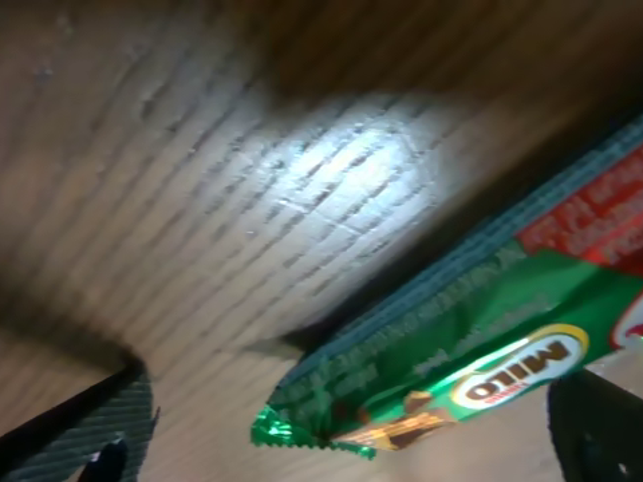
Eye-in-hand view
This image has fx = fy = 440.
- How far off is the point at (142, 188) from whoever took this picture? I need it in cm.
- Roughly 6.2 cm
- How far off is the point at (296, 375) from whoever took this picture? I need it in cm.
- Roughly 9.1 cm
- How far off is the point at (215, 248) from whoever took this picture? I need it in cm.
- Roughly 7.2 cm
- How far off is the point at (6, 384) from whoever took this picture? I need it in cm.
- Roughly 9.5 cm
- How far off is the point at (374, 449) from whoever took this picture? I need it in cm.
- Roughly 9.2 cm
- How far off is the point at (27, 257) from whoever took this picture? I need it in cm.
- Roughly 6.9 cm
